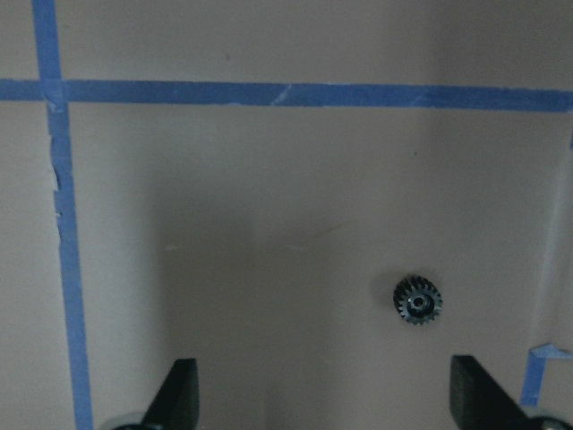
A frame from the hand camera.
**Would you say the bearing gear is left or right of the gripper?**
Right

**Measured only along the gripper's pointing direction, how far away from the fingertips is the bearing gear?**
About 35 mm

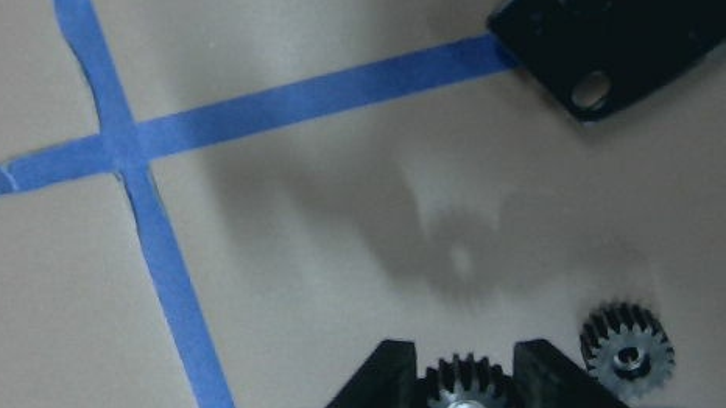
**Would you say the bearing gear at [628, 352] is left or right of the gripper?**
Right

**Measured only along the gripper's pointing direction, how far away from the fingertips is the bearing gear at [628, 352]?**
About 23 mm

